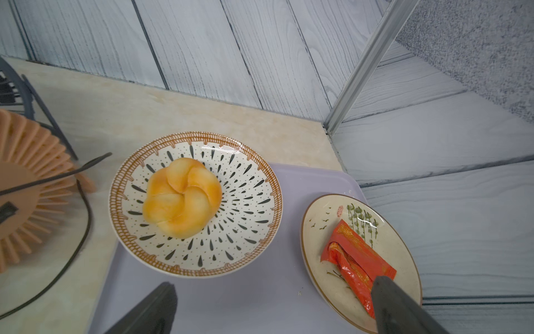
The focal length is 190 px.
Q1. Which of the red packet at 355,257 and the patterned plate at 249,240 is closer to the fingertips?
A1. the patterned plate

Q2. What's the distance from my viewpoint to the bun at 182,199?
A2. 21.2 cm

Q3. Tool tip moves 16 cm along its heading. Still short of the purple tray at 260,303 afterwards? Write 1 for yes and 0 for no.
A3. 0

